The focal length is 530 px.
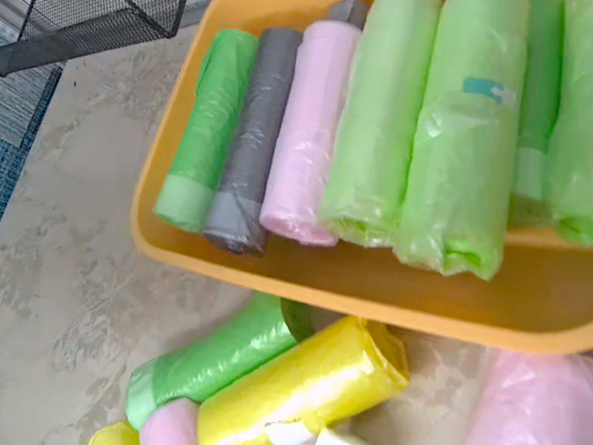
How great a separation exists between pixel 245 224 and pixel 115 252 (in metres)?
0.250

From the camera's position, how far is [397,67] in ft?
0.988

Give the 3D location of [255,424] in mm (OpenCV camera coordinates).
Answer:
(-26, 112, 326)

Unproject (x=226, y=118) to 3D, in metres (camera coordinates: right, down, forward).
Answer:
(-0.052, -0.072, 0.388)

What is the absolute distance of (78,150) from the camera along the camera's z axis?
0.653m

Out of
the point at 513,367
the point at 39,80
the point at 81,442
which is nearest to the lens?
the point at 513,367

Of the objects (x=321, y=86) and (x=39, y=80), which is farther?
(x=39, y=80)

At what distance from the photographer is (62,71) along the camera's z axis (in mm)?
794

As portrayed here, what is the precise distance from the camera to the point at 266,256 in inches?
15.57

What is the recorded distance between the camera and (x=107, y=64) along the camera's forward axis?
691 mm

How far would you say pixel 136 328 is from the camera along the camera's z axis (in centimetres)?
48.0

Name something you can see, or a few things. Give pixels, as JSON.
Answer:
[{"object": "box", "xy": [479, 302]}]

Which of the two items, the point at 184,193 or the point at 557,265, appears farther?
the point at 184,193

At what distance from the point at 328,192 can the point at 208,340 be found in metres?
0.153

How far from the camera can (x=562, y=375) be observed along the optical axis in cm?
24.4

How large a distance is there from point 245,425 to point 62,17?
58.0cm

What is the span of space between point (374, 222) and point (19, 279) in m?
0.508

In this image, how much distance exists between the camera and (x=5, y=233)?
680 millimetres
